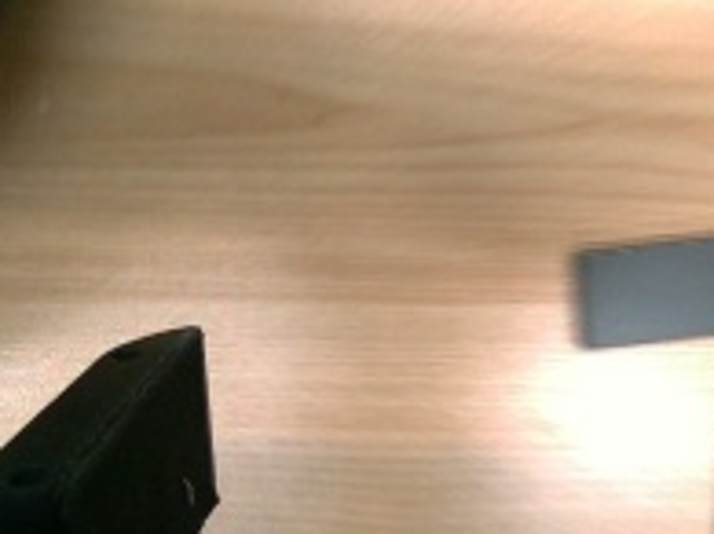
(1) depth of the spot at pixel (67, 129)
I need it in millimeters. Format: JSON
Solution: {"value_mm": 167}
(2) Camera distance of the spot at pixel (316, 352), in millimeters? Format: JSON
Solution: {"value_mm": 171}
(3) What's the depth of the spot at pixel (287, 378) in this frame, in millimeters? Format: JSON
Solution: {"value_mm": 172}
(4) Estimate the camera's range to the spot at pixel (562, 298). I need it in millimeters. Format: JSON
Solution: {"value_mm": 167}
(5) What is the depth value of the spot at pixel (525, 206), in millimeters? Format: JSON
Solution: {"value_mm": 165}
